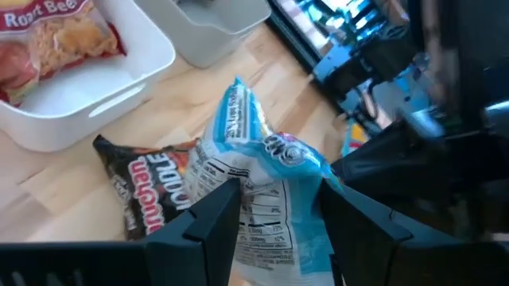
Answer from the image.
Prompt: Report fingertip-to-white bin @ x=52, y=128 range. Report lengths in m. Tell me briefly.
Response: About 0.171 metres straight-line.

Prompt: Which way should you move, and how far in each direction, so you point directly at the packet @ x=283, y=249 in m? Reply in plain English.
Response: 0.001 metres right and 0.022 metres down in the end effector's frame.

